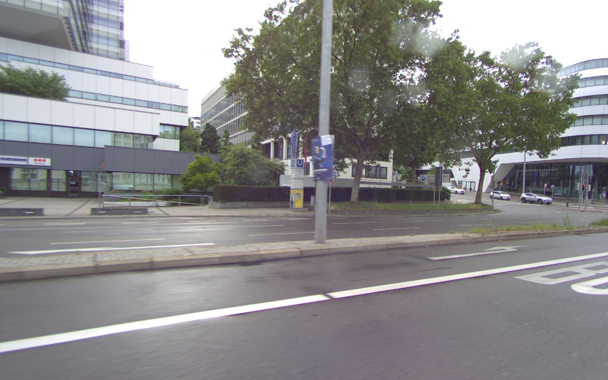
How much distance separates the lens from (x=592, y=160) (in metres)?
70.9

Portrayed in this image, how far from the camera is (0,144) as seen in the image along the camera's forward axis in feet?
105

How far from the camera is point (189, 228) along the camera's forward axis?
44.3 feet

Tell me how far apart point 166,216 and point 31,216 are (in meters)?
6.33

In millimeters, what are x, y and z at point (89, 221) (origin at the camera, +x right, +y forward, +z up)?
(-9813, 15495, -1403)

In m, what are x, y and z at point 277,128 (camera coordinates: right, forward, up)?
(-2.15, 27.82, 4.86)

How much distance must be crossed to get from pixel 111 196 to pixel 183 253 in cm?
2821

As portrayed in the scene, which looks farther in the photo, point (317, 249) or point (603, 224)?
point (603, 224)

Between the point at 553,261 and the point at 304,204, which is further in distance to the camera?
the point at 304,204

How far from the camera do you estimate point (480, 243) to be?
10782 millimetres

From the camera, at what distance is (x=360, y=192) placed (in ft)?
110

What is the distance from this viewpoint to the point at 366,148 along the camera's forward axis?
87.6 feet

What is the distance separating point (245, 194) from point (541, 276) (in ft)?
77.5

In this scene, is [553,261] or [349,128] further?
[349,128]

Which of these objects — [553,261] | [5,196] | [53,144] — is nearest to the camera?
[553,261]

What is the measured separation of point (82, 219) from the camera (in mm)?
15977

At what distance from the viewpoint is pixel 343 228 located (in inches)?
587

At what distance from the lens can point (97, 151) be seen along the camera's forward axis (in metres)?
35.9

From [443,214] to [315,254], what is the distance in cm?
2217

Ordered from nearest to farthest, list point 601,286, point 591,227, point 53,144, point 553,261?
1. point 601,286
2. point 553,261
3. point 591,227
4. point 53,144

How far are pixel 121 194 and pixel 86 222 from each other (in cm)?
1286

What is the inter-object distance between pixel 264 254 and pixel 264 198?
69.5 ft

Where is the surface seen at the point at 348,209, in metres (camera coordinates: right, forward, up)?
(3.26, 24.54, -1.39)
